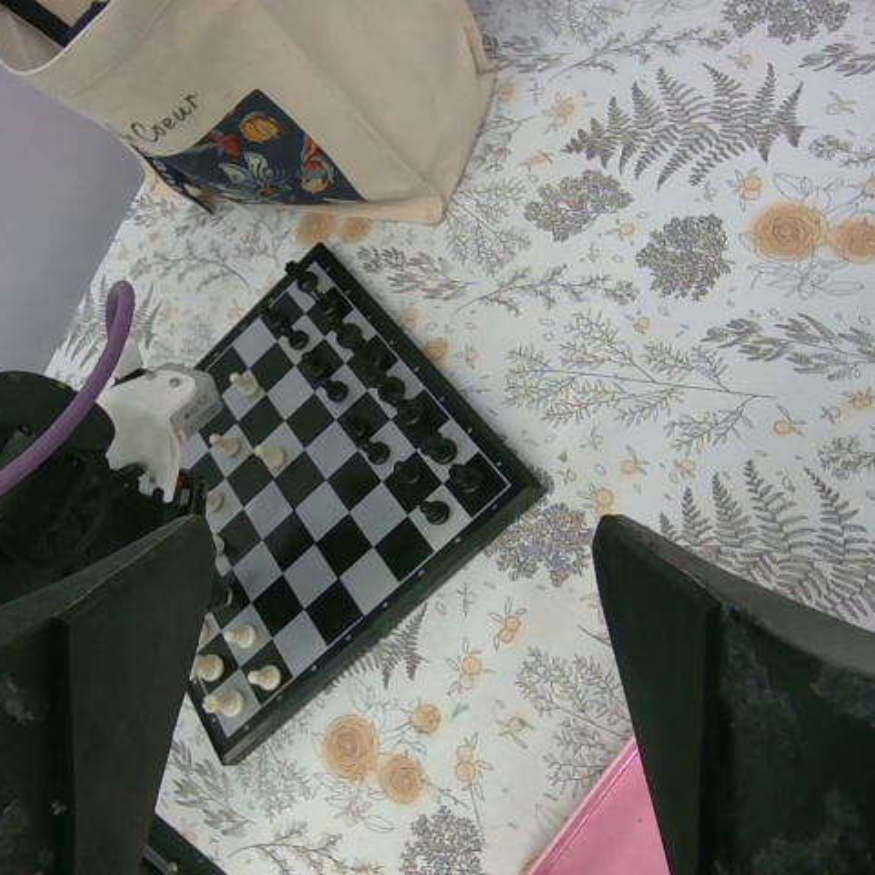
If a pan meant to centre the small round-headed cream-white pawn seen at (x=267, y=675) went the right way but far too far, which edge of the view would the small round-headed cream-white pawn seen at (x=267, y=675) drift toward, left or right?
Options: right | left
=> right
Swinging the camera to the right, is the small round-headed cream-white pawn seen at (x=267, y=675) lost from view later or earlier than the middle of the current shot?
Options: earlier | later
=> earlier
